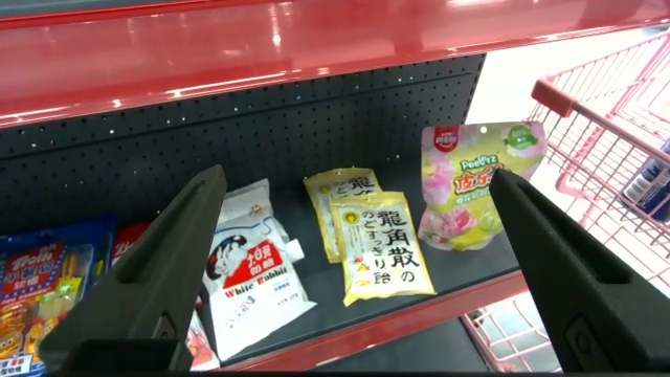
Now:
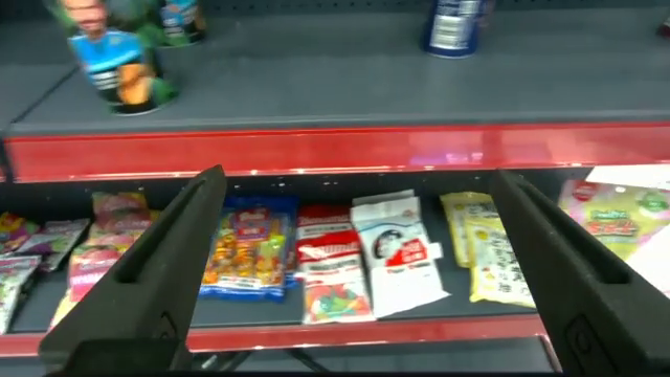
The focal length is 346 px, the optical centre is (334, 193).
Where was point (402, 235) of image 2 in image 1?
[247, 239]
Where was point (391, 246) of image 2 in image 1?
[231, 258]
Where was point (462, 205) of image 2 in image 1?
[328, 186]
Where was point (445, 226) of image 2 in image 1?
[312, 216]
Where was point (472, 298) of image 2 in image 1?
[346, 302]
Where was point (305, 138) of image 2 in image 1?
out of view
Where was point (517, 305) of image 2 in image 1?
[403, 295]
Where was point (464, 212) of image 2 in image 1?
[331, 193]
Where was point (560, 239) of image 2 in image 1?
on the gripper
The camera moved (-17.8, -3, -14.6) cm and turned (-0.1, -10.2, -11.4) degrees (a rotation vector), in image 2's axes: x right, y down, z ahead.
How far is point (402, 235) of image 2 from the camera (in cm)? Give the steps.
Same point in image 1: (247, 239)
Lens distortion: small
With the camera's turn undone = (247, 239) rotated by (0.1, 10.2, 11.4) degrees = (303, 225)
Parallax in x = 303 - 402 = -99 px
Pixels from centre = 303 - 334 = -31 px
Depth = (focal length * move right - pixels from centre * move ahead) / parallax = (346 * (-17.8) - (-31) * (-14.6)) / (-99) = (-6158.8 - 452.6) / (-99) = -6611.4 / (-99) = 66.8 cm
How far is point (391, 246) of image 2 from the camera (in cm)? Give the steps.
Same point in image 1: (231, 258)
Lens distortion: small
With the camera's turn undone = (231, 258) rotated by (0.1, 10.2, 11.4) degrees = (285, 240)
Parallax in x = 285 - 391 = -106 px
Pixels from centre = 285 - 334 = -49 px
Depth = (focal length * move right - pixels from centre * move ahead) / parallax = (346 * (-17.8) - (-49) * (-14.6)) / (-106) = (-6158.8 - 715.4) / (-106) = -6874.2 / (-106) = 64.9 cm
